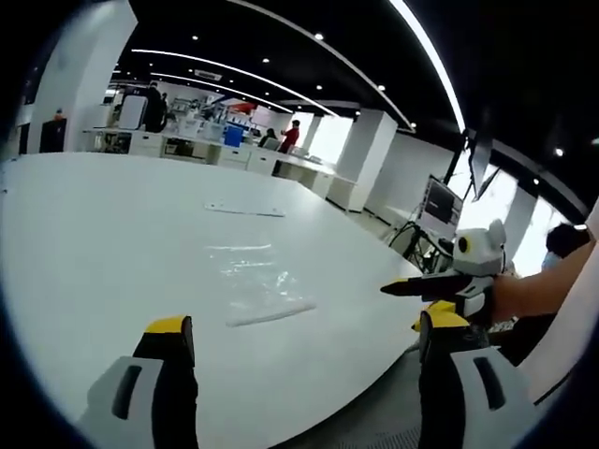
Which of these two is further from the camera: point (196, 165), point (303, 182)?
point (303, 182)
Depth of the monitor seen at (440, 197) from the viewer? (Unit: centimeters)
79.8
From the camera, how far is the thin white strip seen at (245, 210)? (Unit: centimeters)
62.7
